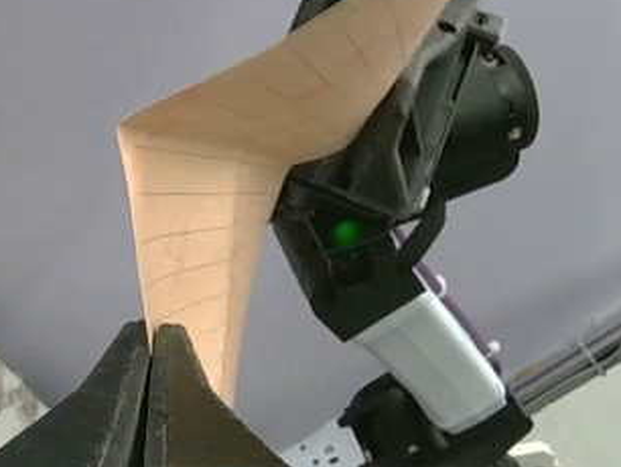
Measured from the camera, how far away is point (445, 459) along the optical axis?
0.603 m

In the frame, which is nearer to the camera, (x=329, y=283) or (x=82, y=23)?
(x=329, y=283)

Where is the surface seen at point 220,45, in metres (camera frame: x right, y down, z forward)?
(-0.092, -0.189, 0.798)

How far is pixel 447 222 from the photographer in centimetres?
87.8

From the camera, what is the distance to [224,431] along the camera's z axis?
91 mm

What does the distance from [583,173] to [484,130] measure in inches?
19.82

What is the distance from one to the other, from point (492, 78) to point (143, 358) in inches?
12.33

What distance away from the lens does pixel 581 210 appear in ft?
2.884

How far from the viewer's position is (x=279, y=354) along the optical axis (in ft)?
3.017

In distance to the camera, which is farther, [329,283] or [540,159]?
[540,159]

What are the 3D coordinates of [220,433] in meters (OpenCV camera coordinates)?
(-0.010, 0.023, 0.091)

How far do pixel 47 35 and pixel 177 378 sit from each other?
753mm

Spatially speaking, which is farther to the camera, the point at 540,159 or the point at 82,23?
the point at 540,159

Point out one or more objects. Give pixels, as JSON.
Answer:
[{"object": "sheet", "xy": [216, 179]}]

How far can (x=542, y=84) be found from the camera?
0.826m

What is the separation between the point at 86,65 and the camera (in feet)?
2.617

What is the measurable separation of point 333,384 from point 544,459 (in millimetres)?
800

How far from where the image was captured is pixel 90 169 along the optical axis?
0.839m
